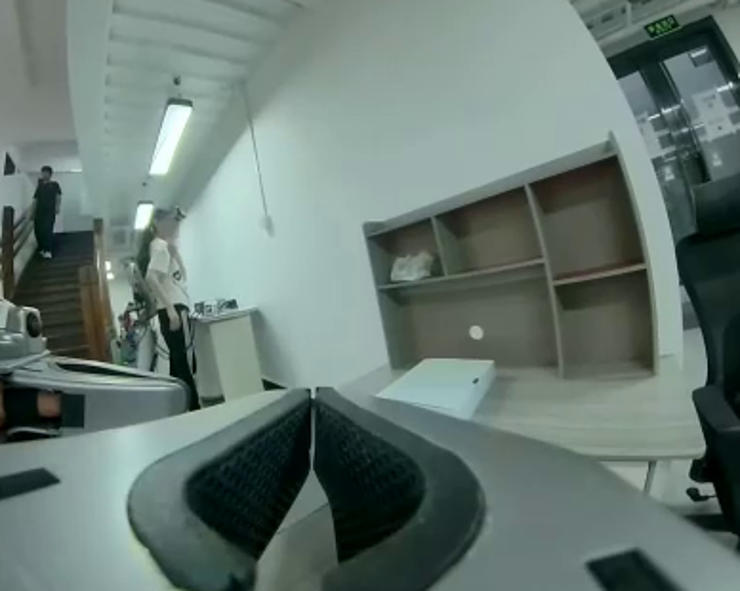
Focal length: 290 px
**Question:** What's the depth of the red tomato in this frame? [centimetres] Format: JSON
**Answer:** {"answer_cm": null}

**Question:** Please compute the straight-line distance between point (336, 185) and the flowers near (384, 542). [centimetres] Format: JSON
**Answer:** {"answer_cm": null}

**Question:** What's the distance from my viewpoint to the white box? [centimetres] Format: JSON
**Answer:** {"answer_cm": 83.3}

